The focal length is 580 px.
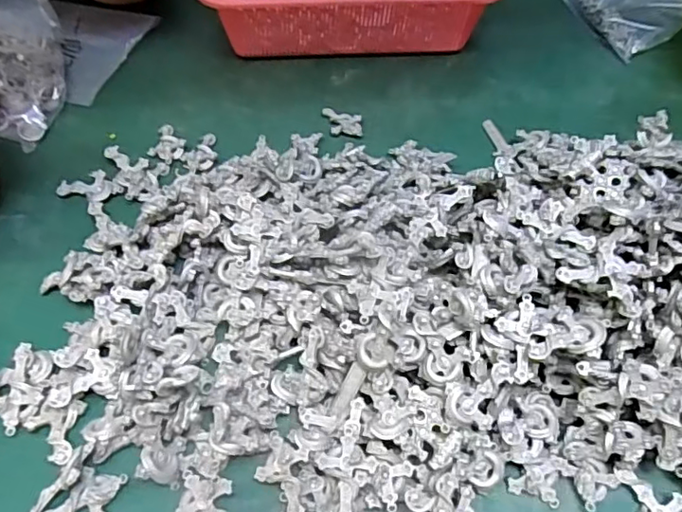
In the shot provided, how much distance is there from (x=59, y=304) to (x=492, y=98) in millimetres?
435

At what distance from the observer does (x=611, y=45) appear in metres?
0.638

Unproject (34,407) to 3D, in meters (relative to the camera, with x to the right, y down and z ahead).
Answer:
(-0.190, 0.094, 0.358)

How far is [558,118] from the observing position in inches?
22.33

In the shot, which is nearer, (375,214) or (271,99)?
(375,214)

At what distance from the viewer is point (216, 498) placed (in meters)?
0.326

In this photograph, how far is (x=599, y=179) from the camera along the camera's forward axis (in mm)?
394

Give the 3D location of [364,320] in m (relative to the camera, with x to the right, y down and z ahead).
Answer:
(0.015, 0.041, 0.364)

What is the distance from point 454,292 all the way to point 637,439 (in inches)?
5.20

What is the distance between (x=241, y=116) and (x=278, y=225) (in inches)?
7.26

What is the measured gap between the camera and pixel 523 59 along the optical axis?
0.620 meters

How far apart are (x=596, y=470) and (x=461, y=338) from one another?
108mm

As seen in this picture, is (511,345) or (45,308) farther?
(45,308)

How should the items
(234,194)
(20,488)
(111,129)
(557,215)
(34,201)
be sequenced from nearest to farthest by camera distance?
(20,488) < (557,215) < (234,194) < (34,201) < (111,129)

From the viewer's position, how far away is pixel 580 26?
2.177 feet

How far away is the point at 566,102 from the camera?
58.3 centimetres

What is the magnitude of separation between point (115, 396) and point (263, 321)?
0.103 meters

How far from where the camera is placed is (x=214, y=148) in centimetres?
51.3

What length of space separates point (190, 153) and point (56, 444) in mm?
262

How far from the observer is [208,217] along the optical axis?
0.411 meters

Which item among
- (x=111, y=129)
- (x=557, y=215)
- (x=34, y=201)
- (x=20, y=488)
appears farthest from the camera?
(x=111, y=129)

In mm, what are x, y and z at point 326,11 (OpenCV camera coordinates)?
(-16, -266, 633)

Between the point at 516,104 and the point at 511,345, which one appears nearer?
the point at 511,345
